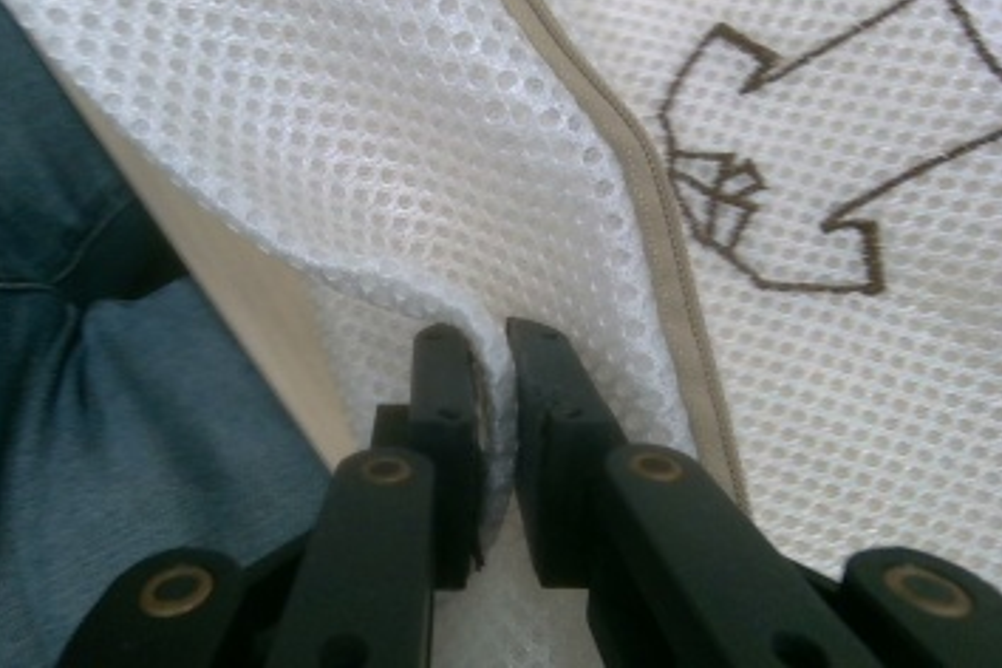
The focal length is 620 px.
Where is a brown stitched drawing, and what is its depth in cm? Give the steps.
Location: (762, 216)
Opposite edges: (832, 39), (875, 293)
Span in the image = sqrt((875 - 832)^2 + (293 - 39)^2) = 258 px
Physical span: about 5.3 cm
Distance = focal length * physical span / span in the image = 620 * 5.3 / 258 = 12.7 cm
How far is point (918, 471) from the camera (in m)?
0.12
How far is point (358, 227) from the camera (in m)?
0.10
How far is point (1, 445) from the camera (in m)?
0.20
